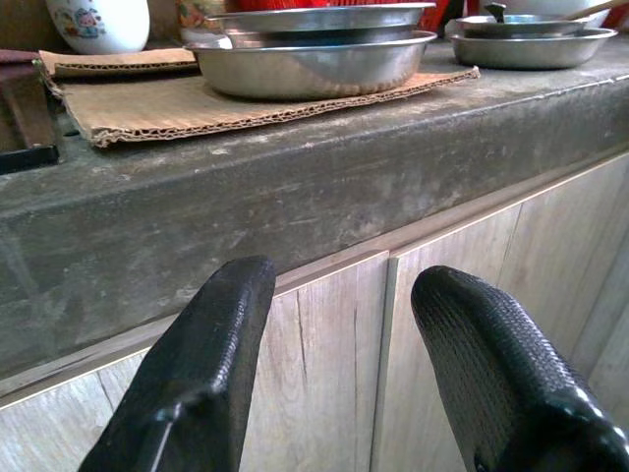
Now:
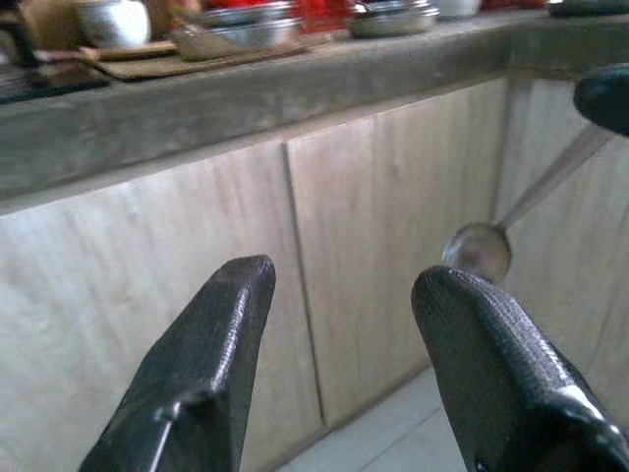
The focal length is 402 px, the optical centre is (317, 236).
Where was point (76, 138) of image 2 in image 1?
out of view
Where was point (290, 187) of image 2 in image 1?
[384, 324]
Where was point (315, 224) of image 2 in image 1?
[407, 368]
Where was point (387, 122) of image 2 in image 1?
[534, 209]
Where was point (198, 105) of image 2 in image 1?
[251, 210]
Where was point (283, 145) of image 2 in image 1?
[387, 260]
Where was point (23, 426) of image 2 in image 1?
out of view
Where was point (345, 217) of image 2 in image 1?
hidden
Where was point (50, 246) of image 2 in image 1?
out of view
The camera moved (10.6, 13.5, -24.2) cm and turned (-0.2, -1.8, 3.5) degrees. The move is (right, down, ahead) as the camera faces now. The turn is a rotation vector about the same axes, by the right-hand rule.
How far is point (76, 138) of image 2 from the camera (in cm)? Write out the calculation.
Match in image 1: out of view, so can't triangulate
Estimated depth ~ 39.8 cm
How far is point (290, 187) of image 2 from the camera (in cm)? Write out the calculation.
Match in image 1: (384, 324)
Lens distortion: small
Without the rotation = (384, 324) rotated by (0.2, 1.8, -3.5) degrees = (402, 318)
Disparity in y = 318 - 187 = 131 px
Pixels from centre = 318 - 236 = 82 px
Depth = (focal length * move down - pixels from centre * move ahead) / disparity = (402 * 13.5 - 82 * (-24.2)) / 131 = (5427 - (-1984.4)) / 131 = 7411.4 / 131 = 56.6 cm
